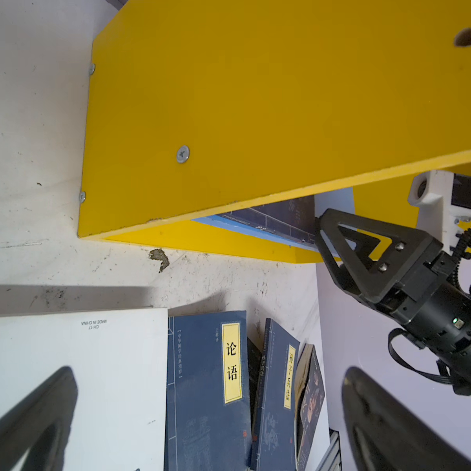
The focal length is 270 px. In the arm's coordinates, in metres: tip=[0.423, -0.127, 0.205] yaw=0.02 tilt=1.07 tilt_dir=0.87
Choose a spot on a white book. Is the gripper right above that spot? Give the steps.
White book: pixel (3, 354)
Spot straight below the gripper: (39, 345)
Error right in the picture ≈ -0.021 m
Error up in the picture ≈ -0.003 m
Picture right, in the arm's axes = (cos(yaw), sin(yaw)) = (cos(0.02), sin(0.02)) = (1.000, 0.020)
Picture up, in the arm's axes = (-sin(yaw), cos(yaw)) = (-0.020, 1.000)
Move = error right * picture right + error up * picture up = -0.021 * (1.000, 0.020) + (-0.003) * (-0.020, 1.000) = (-0.021, -0.003) m
Target = tip + move = (0.423, -0.127) + (-0.021, -0.003) = (0.402, -0.130) m
Distance to move = sqrt((-0.021)^2 + (-0.003)^2) = 0.021 m
Lined up (within 0.02 m)? 0.021 >= 0.02, so no
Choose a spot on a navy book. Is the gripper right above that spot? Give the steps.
Navy book: pixel (207, 444)
Spot straight below the gripper: (39, 345)
Error right in the picture ≈ 0.196 m
Error up in the picture ≈ -0.123 m
Picture right, in the arm's axes = (cos(yaw), sin(yaw)) = (cos(0.02), sin(0.02)) = (1.000, 0.020)
Picture up, in the arm's axes = (-sin(yaw), cos(yaw)) = (-0.020, 1.000)
Move = error right * picture right + error up * picture up = 0.196 * (1.000, 0.020) + (-0.123) * (-0.020, 1.000) = (0.198, -0.119) m
Target = tip + move = (0.423, -0.127) + (0.198, -0.119) = (0.621, -0.246) m
Distance to move = sqrt(0.198^2 + (-0.119)^2) = 0.231 m
Lined up (within 0.02 m)? 0.231 >= 0.02, so no
